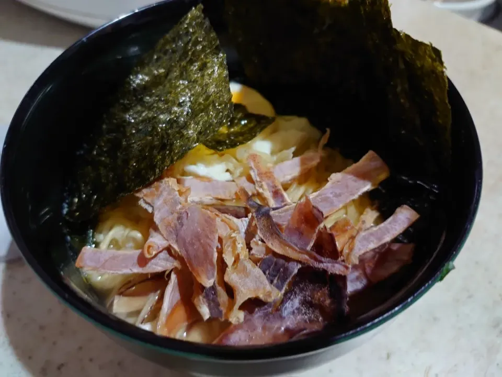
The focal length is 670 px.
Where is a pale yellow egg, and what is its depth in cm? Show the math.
Pixel: (251, 99)
Opposite edges: (230, 86), (274, 114)
Size in pixels = sqrt((274 - 230)^2 + (114 - 86)^2) = 52 px
Physical size ≈ 2.2 cm
Depth = focal length * physical size / size in pixels = 670 * 2.2 / 52 = 28.3 cm
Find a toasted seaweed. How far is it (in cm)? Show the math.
Pixel: (155, 117)
Opposite edges: (73, 220), (216, 35)
Size in pixels = sqrt((216 - 73)^2 + (220 - 35)^2) = 234 px
Physical size ≈ 8.7 cm
Depth = focal length * physical size / size in pixels = 670 * 8.7 / 234 = 24.9 cm
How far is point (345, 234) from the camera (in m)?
0.23
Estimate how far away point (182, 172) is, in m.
0.26
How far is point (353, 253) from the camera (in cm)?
22.3
